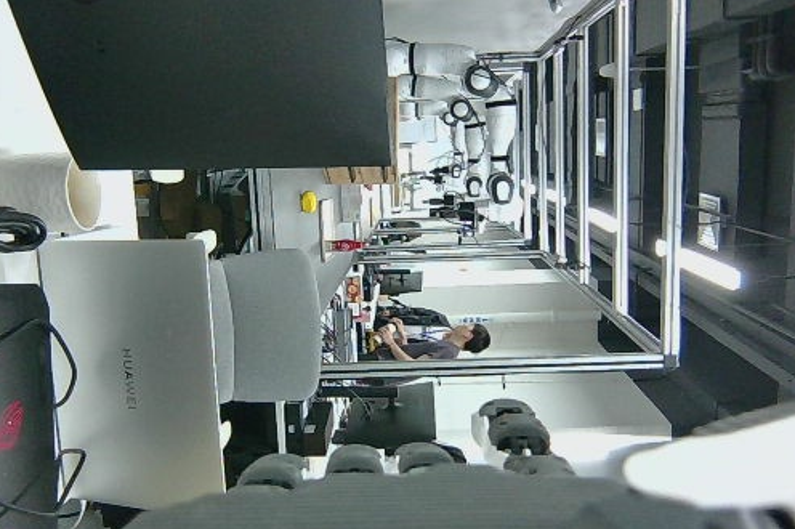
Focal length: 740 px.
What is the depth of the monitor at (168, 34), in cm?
67.8
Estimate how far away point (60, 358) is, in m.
0.813
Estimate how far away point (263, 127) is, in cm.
72.0
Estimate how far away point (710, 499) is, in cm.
10.1
